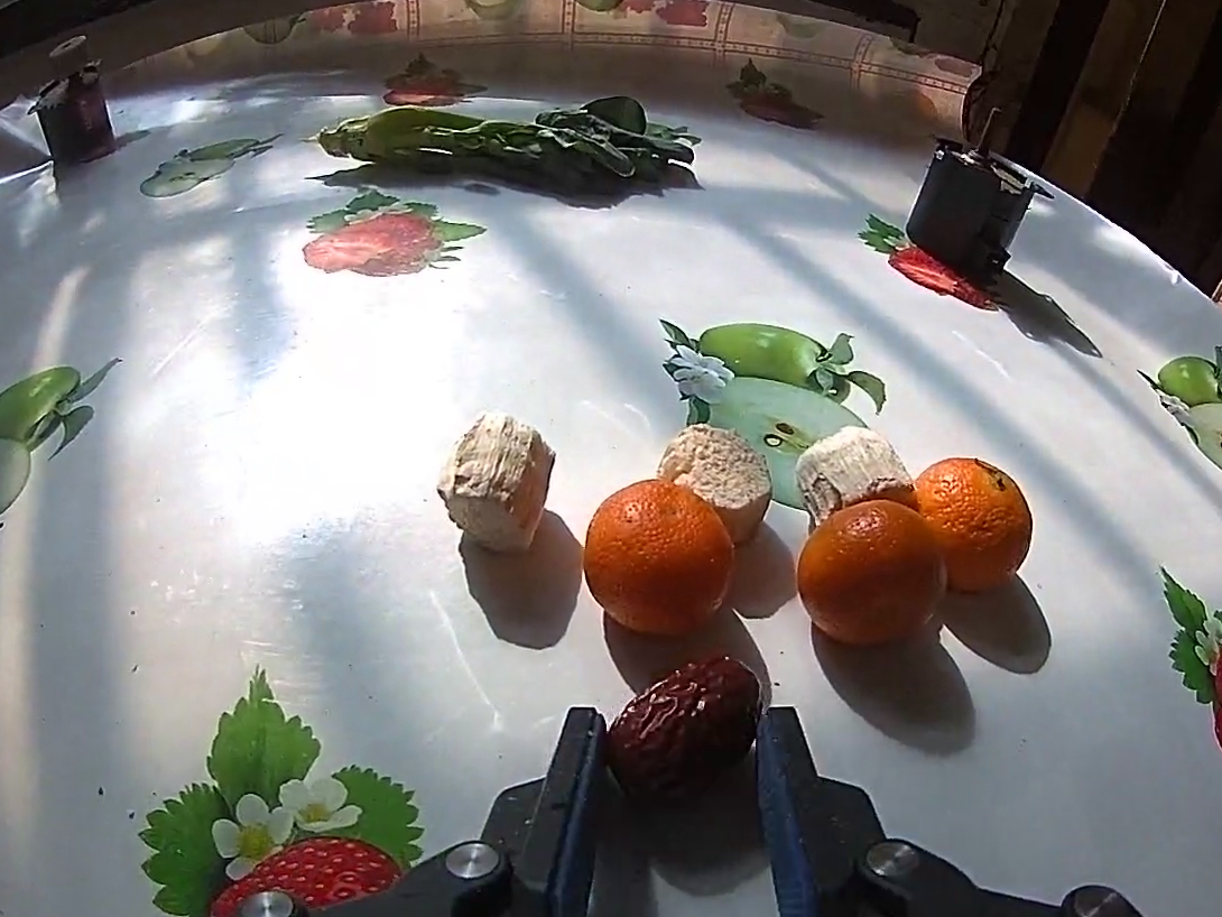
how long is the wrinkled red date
around 1.2 inches
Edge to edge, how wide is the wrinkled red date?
around 0.8 inches
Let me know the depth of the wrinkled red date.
around 4.6 inches
